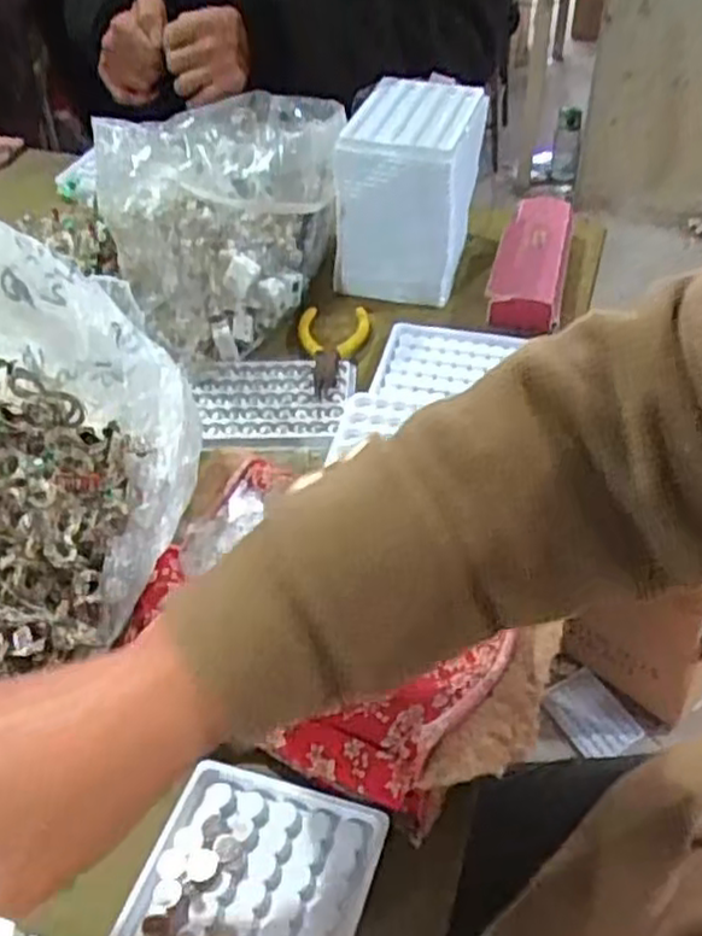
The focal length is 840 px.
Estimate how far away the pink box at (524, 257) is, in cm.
70.5
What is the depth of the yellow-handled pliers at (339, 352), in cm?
63.3
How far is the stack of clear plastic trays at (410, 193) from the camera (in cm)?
68.0
